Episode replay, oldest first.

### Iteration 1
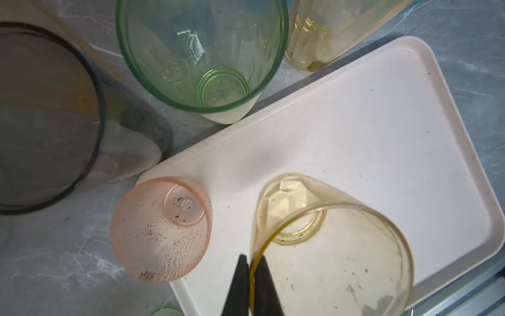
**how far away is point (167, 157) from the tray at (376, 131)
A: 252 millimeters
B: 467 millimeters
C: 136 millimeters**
A

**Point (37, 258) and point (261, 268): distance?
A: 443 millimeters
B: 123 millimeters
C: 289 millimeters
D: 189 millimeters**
C

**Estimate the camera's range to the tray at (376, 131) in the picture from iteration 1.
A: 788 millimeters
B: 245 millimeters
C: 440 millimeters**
B

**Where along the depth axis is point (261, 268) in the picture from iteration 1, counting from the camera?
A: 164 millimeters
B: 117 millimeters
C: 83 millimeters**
C


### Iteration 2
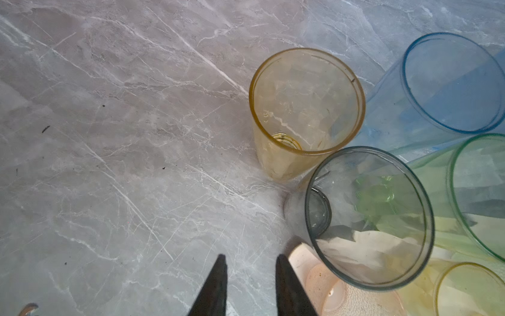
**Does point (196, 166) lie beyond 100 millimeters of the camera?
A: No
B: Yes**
B


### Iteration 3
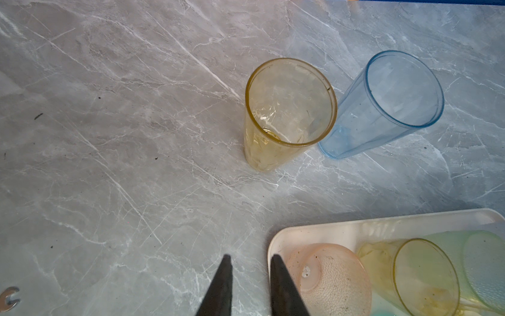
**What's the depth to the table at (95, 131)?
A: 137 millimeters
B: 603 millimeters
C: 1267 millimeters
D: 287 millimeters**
D

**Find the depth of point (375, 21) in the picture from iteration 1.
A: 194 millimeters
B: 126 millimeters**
B

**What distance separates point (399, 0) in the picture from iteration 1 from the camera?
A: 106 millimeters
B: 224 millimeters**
A

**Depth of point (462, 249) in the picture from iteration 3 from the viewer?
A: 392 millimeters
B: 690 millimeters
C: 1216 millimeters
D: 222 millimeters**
D

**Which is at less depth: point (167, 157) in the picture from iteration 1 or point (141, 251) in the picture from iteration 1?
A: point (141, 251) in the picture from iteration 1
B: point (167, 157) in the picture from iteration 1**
A

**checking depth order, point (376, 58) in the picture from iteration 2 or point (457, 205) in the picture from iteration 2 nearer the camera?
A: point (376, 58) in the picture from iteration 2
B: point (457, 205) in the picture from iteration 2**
B

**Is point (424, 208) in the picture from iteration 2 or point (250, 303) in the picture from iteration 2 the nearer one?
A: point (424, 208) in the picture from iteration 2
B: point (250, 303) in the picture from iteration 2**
A

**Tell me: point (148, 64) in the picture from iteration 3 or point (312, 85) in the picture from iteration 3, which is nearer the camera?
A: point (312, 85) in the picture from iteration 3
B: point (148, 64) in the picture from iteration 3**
A

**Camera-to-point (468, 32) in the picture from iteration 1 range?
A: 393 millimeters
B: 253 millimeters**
B

